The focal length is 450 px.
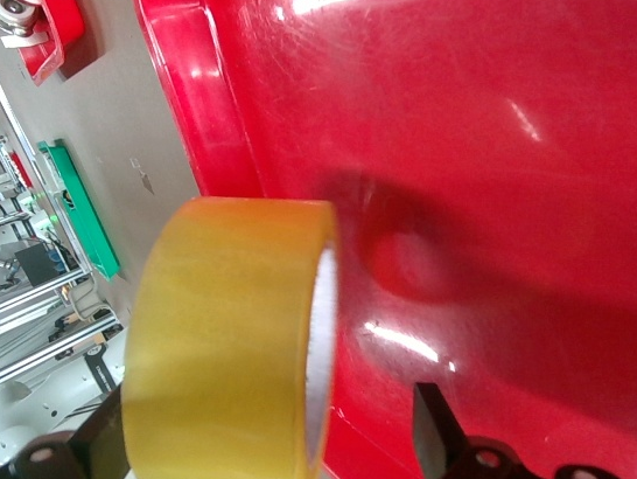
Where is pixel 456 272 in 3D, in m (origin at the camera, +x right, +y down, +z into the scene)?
(0.052, 0.012, 0.169)

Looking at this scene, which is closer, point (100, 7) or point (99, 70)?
point (100, 7)

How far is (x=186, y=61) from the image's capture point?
0.23 meters

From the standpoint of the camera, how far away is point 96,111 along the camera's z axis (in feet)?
1.79

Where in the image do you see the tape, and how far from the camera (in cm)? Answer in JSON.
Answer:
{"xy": [230, 354], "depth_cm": 12.0}

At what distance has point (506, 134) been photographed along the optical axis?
0.13 meters

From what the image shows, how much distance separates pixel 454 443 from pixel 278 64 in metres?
0.17

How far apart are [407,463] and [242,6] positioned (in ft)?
0.87

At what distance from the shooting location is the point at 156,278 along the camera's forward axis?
12.9 cm

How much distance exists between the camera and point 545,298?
0.470 ft

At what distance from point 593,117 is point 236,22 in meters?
0.17

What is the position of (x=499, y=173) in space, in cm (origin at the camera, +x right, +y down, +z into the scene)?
(5.5, -2.0, 13.6)

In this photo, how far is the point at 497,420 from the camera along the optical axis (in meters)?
0.19

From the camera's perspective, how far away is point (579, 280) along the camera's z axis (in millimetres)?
131

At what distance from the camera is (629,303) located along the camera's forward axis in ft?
0.40

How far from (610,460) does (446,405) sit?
0.227ft

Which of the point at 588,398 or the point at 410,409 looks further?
the point at 410,409

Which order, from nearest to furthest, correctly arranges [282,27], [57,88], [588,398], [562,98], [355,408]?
[562,98] → [588,398] → [282,27] → [355,408] → [57,88]
